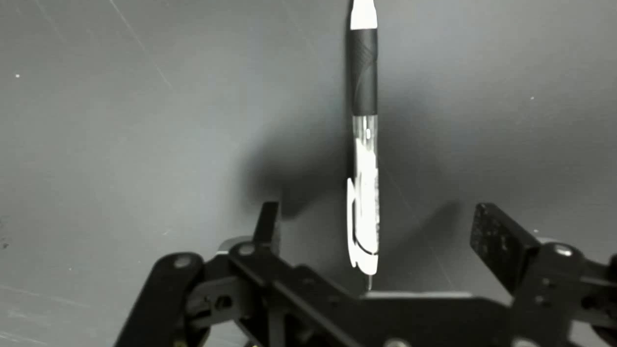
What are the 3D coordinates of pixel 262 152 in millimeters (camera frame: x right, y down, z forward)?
(-22, -10, 171)

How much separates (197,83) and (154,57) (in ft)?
0.070

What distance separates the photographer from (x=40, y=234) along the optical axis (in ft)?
0.596

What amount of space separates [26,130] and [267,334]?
5.96 inches

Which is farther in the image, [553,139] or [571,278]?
[553,139]

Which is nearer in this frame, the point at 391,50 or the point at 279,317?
the point at 279,317

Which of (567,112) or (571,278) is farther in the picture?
(567,112)

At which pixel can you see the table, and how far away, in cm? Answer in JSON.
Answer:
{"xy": [119, 143], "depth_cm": 17.0}

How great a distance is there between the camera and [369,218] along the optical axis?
6.77 inches

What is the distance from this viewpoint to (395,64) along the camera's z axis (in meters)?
0.161

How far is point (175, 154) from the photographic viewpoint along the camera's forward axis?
0.171 meters

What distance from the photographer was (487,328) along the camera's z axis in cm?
8.4

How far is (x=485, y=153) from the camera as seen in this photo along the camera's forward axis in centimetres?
17.1

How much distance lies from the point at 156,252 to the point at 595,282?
182mm

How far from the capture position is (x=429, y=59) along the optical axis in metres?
0.160

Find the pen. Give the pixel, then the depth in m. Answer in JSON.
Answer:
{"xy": [365, 71], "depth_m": 0.155}

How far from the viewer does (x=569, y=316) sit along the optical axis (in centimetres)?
8.1

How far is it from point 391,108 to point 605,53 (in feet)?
0.321

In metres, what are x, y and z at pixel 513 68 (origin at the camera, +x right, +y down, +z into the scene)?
(0.093, -0.047, 0.162)
